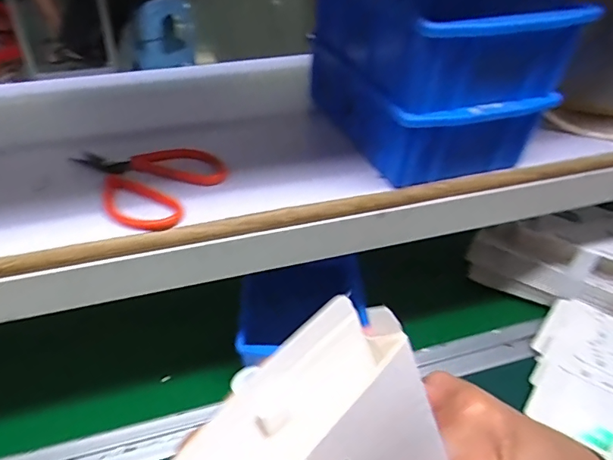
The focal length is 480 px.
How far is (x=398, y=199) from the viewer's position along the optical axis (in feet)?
1.257

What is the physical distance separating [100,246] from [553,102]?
345mm

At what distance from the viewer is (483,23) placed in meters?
0.306

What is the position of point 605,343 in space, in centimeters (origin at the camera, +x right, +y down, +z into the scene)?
(31.1, 12.0, 52.5)

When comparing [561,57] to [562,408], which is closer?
[561,57]

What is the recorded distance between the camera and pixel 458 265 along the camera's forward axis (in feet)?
2.040

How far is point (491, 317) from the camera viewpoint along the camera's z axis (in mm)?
612

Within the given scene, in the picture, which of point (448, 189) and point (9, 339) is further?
point (9, 339)

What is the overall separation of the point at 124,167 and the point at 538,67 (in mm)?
316

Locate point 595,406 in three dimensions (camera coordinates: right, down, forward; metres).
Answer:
(0.277, 0.171, 0.482)

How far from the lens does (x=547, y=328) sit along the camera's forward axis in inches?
22.10

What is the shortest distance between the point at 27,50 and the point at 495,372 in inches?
102.36

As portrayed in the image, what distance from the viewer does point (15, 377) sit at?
49.1 cm

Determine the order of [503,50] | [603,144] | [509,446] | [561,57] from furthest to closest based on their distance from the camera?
[603,144] → [561,57] → [503,50] → [509,446]

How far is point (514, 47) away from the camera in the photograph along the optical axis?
1.043 feet

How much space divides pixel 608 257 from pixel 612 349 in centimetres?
10.6

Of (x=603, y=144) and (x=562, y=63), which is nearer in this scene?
(x=562, y=63)

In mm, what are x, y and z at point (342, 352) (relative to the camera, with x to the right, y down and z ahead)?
(11, 37, 145)

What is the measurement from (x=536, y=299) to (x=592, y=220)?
0.110m

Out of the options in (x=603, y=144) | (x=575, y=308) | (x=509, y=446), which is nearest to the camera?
(x=509, y=446)

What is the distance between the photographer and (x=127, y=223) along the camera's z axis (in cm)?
32.7

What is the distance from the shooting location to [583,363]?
509mm

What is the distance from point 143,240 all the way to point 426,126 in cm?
21.2
